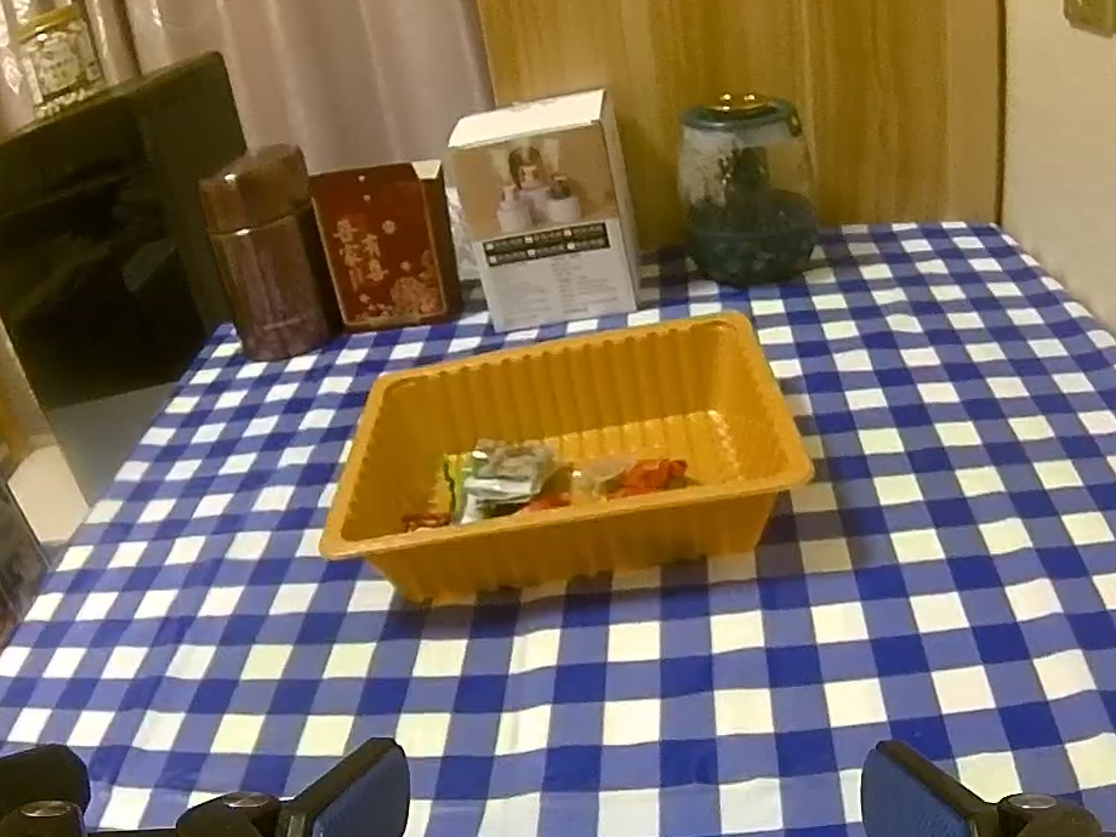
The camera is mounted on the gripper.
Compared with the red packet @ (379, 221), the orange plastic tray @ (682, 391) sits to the right in the photo.
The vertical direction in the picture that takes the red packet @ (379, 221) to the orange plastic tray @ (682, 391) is down.
